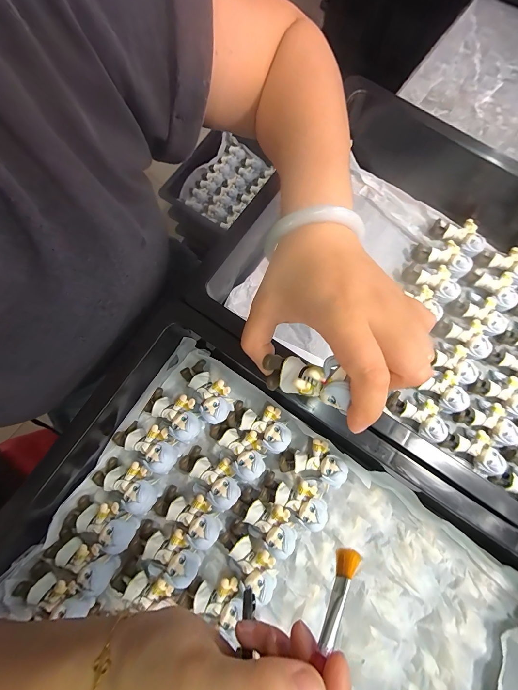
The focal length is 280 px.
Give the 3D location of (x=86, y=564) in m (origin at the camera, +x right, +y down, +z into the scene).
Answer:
(-0.147, 0.187, 0.244)

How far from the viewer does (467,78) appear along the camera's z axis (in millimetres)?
417

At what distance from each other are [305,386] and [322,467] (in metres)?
0.150

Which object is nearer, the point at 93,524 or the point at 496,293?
the point at 93,524

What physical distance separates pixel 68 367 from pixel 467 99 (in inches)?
24.58

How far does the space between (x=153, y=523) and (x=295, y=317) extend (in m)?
0.247

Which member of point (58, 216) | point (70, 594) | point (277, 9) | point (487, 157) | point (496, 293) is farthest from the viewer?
point (496, 293)

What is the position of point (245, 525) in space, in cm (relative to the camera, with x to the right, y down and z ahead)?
(-1.3, 17.3, 27.1)

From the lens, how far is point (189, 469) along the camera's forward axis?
0.274m

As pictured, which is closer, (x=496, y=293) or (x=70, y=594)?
(x=70, y=594)

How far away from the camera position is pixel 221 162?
83.0 cm

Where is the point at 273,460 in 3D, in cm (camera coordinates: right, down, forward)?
(1.4, 11.6, 28.5)

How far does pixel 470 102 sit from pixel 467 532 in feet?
1.851

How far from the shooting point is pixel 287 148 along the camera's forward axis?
25.6 cm

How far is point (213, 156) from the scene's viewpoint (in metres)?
0.819

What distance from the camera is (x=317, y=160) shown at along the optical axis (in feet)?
0.838

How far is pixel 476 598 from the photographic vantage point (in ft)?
0.852

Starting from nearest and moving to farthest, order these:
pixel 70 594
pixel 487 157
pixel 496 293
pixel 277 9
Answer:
1. pixel 277 9
2. pixel 70 594
3. pixel 487 157
4. pixel 496 293

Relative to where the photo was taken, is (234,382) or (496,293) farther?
(496,293)

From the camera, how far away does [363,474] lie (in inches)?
10.70

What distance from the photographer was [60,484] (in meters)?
0.264

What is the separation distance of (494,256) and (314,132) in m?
0.266

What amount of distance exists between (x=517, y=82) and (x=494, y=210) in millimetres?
247
